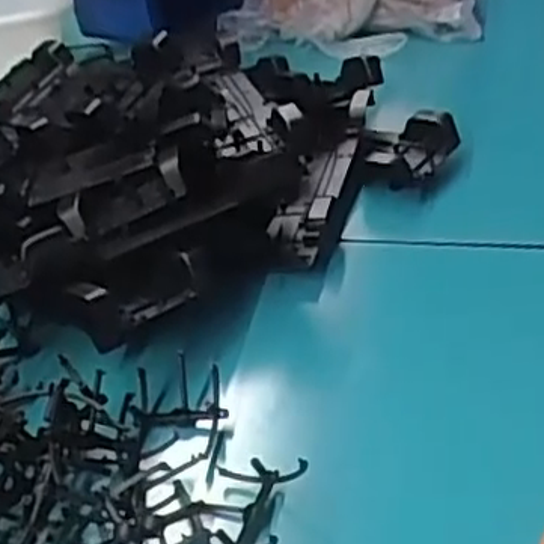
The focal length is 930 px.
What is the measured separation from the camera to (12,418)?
45.7cm

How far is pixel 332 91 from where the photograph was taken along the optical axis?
2.427ft

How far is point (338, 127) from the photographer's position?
707 millimetres

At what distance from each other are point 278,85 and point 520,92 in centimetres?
65.3

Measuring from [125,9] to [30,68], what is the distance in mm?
164

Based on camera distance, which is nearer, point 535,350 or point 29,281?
point 29,281

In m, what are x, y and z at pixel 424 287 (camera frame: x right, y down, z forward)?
(0.102, 0.010, 0.618)

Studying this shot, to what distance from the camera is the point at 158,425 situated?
0.50m

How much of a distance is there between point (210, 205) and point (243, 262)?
0.04 meters

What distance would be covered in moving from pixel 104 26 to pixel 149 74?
28.1 cm

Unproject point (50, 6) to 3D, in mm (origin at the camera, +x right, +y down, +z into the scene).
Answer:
(-203, -243, 892)

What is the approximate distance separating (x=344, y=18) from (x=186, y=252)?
1.417ft

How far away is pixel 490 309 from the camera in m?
0.62

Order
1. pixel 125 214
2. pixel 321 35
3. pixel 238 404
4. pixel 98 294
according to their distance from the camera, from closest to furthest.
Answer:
1. pixel 98 294
2. pixel 125 214
3. pixel 238 404
4. pixel 321 35

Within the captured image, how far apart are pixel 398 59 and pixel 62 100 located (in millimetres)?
355

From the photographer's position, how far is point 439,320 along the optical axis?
626 millimetres

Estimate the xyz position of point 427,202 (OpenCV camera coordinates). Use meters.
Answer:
(0.107, -0.048, 0.640)

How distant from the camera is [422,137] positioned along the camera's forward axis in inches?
26.42

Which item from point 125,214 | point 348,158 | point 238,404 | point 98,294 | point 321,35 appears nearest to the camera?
point 98,294

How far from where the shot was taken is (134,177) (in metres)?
0.57

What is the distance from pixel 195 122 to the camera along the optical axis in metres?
0.56

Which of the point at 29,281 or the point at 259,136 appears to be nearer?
the point at 29,281

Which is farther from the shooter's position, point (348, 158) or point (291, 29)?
point (291, 29)
